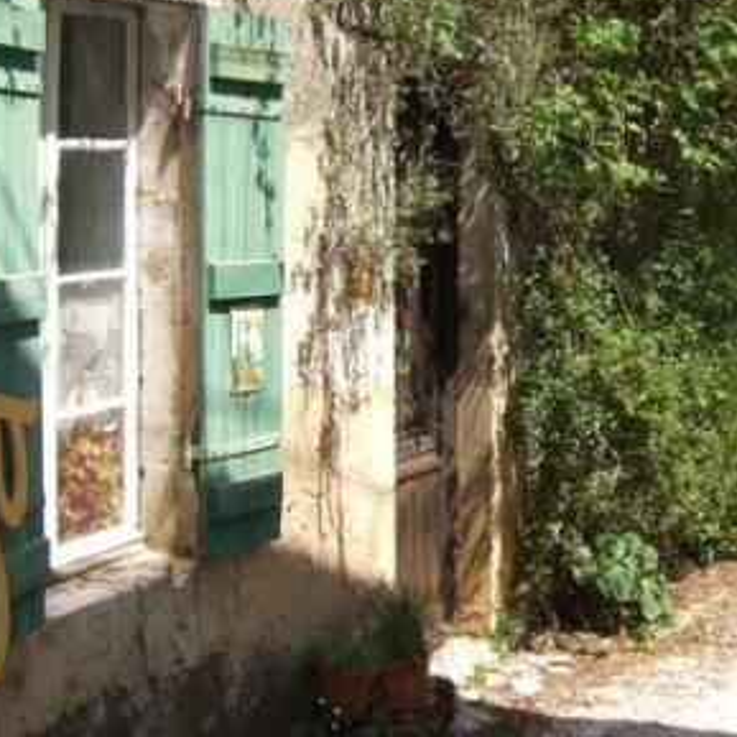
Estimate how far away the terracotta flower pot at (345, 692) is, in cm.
549.2
